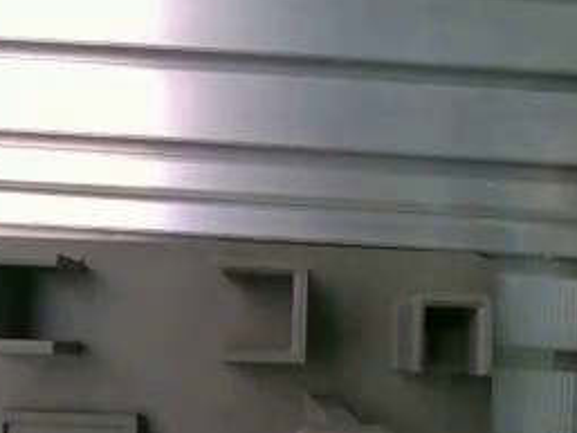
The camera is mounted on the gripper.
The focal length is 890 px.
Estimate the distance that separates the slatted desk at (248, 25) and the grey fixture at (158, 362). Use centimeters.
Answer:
14.8
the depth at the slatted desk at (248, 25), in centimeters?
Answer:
38.9
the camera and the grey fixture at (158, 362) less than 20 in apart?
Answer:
yes
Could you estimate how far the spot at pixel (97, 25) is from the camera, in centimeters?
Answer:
39.0
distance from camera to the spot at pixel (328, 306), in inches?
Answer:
14.5
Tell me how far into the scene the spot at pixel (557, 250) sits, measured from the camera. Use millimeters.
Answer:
377
